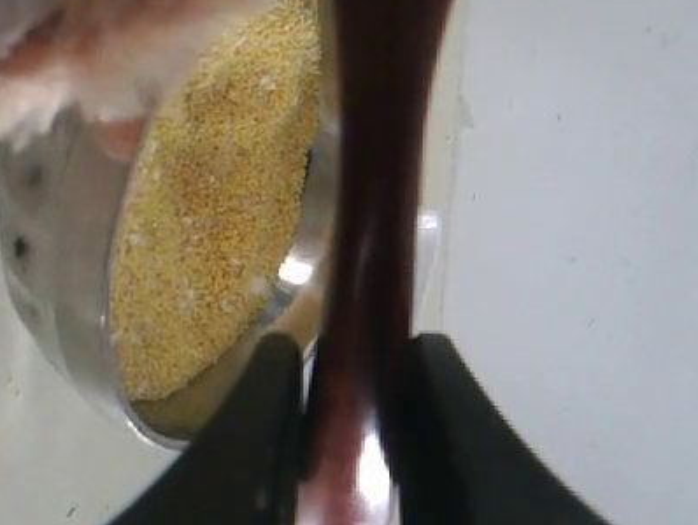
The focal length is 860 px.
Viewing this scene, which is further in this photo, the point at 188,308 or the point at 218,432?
the point at 188,308

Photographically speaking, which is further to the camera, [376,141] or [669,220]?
[669,220]

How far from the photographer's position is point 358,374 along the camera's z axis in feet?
0.36

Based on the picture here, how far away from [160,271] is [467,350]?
1.463 ft

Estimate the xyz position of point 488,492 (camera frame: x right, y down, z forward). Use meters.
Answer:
(0.013, 0.021, 0.082)

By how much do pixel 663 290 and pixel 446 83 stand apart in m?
0.19

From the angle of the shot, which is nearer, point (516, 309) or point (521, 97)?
point (521, 97)

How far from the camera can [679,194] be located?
20.12 inches

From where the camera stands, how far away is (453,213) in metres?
0.60

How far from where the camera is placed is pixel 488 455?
0.288 ft

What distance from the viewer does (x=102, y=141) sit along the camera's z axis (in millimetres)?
187

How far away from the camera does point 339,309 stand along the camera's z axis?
4.28 inches

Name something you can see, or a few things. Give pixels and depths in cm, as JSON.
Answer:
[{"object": "wooden spoon", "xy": [388, 11], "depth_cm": 9.4}, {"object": "bowl", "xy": [62, 292], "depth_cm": 19.4}]

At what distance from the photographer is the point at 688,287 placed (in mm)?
540

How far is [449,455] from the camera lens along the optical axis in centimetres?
8.8

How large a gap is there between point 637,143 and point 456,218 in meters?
0.14

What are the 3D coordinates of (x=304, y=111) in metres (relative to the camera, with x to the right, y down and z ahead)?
(-0.015, -0.050, 0.285)

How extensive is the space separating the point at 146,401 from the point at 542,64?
0.35m
